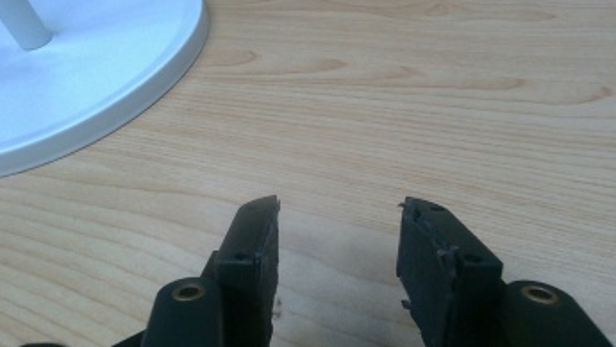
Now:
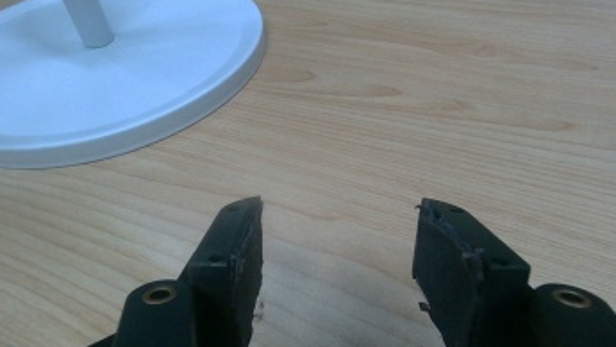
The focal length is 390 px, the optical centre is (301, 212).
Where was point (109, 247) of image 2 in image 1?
[43, 257]
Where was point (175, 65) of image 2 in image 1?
[112, 59]
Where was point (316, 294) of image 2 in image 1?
hidden
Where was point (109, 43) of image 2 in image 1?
[46, 43]
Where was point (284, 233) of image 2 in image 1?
[217, 226]
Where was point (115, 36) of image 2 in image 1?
[52, 35]
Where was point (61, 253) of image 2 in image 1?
out of view
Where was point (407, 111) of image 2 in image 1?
[351, 84]
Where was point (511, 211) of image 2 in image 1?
[454, 182]
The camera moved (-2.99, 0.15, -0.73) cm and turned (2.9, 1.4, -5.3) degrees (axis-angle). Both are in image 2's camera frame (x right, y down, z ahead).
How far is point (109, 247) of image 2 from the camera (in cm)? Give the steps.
Match in image 1: (43, 257)
Lens distortion: small
With the camera's turn undone = (43, 257) rotated by (-2.9, -1.4, 5.3) degrees = (23, 253)
Parallax in x = 23 - 109 = -86 px
Pixels from centre = 23 - 301 = -278 px
Depth = (focal length * move right - pixels from centre * move ahead) / parallax = (390 * (-2.99) - (-278) * (-0.73)) / (-86) = (-1166.1 - 202.94) / (-86) = -1369.04 / (-86) = 15.9 cm
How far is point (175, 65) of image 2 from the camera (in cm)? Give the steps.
Match in image 1: (112, 59)
Lens distortion: small
With the camera's turn undone = (112, 59) rotated by (-2.9, -1.4, 5.3) degrees = (118, 63)
Parallax in x = 118 - 175 = -57 px
Pixels from centre = 118 - 301 = -183 px
Depth = (focal length * move right - pixels from centre * move ahead) / parallax = (390 * (-2.99) - (-183) * (-0.73)) / (-57) = (-1166.1 - 133.59) / (-57) = -1299.69 / (-57) = 22.8 cm
